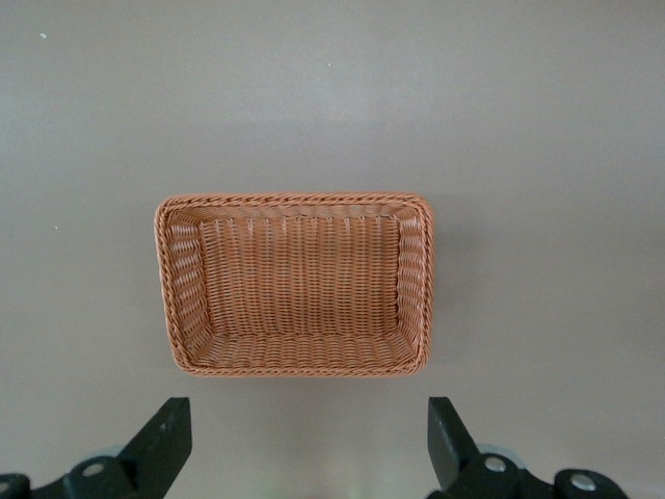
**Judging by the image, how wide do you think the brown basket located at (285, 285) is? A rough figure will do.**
9 in

